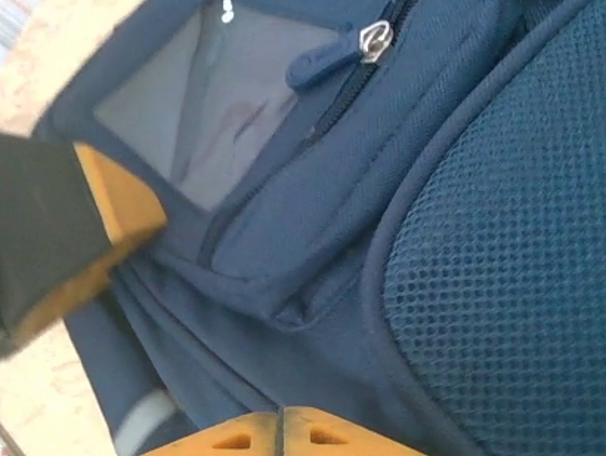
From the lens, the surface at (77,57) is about 49.3 cm away.
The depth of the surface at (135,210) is 18.6 cm.
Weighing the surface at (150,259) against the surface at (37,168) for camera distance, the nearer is the surface at (37,168).
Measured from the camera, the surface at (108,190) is 17.8 cm away.
